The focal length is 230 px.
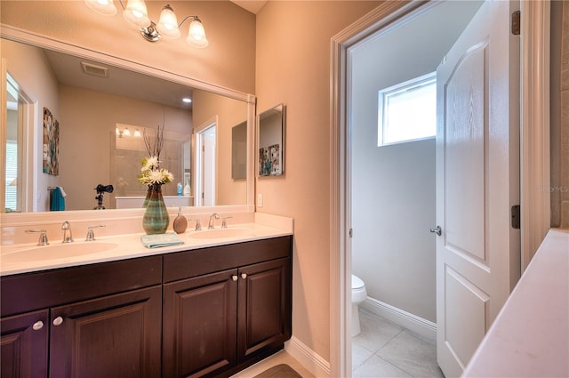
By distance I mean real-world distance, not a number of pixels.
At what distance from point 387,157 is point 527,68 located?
1.41 m

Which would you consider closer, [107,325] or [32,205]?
[107,325]

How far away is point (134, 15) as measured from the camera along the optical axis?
4.57 feet

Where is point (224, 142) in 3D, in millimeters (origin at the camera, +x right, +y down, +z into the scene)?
(-519, -400, 2008)

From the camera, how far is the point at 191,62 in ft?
5.80

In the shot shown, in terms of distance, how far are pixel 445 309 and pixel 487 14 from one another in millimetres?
1583

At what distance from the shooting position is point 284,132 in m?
1.75

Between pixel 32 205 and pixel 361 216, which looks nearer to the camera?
pixel 32 205

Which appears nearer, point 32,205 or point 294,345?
point 32,205

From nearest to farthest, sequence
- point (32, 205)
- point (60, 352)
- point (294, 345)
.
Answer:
point (60, 352)
point (32, 205)
point (294, 345)

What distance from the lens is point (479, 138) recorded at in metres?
1.12

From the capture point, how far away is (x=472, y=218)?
1.18m

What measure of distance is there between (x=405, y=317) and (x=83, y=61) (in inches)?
119

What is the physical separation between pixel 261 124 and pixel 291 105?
0.38m

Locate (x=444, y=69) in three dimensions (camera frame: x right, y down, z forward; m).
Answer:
(1.04, -0.78, 1.51)

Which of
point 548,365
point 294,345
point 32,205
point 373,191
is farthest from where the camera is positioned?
point 373,191

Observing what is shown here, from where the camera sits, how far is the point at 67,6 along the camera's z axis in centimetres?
134

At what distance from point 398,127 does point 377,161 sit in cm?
38

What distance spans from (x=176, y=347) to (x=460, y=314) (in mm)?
1541

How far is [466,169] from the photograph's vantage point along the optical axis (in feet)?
4.04

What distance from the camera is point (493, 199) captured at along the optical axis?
998 mm

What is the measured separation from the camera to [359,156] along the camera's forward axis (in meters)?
2.44

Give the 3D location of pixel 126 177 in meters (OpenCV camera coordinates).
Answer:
(-1.06, -0.08, 1.56)
